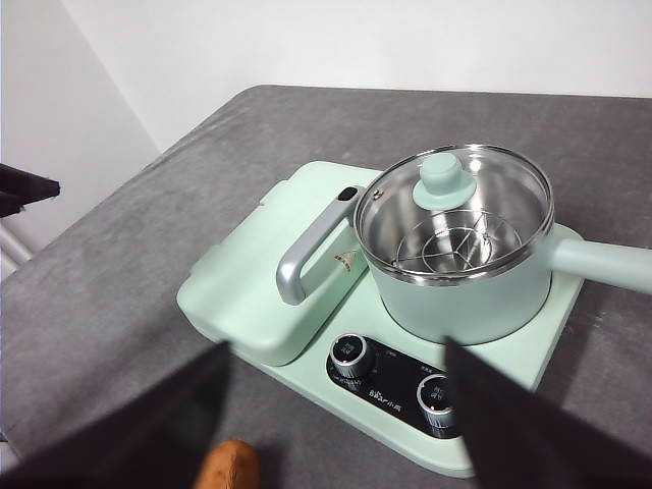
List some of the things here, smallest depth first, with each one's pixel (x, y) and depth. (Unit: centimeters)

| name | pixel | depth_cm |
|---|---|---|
| brown oval object | [232, 464] | 38.2 |
| mint green electric stove | [339, 348] | 39.3 |
| glass pot lid | [444, 215] | 39.9 |
| mint green pot | [309, 243] | 42.2 |

